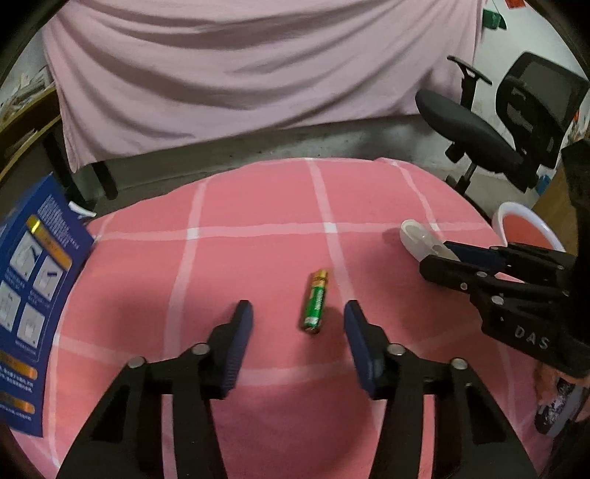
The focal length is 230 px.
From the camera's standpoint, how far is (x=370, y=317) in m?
0.124

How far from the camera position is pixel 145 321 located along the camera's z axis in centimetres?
10.9

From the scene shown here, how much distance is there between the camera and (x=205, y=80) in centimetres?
58.1

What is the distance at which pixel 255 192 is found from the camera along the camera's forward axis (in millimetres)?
189

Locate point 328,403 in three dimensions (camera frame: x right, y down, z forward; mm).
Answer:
(16, 75, 91)

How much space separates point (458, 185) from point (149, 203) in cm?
98.2

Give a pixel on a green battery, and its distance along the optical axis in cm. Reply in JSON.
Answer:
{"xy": [315, 301], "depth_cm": 12.7}

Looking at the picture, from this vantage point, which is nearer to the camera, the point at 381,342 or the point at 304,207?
the point at 381,342

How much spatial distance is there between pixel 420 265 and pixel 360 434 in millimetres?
116

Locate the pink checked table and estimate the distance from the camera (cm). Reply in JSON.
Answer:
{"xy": [258, 206], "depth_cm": 17.8}

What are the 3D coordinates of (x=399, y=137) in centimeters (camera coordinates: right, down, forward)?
(53.2, -57.3, 98.1)

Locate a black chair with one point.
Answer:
(490, 129)

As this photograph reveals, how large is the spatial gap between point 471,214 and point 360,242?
161 mm

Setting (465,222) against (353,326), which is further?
(465,222)

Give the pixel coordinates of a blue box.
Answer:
(33,295)

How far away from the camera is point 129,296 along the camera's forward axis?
11.8 centimetres

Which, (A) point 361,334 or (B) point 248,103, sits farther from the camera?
(B) point 248,103

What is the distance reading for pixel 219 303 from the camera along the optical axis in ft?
0.409

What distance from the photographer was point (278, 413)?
0.285 ft

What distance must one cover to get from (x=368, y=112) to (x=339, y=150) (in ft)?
0.857

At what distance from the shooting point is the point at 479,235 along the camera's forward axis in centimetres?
17.7
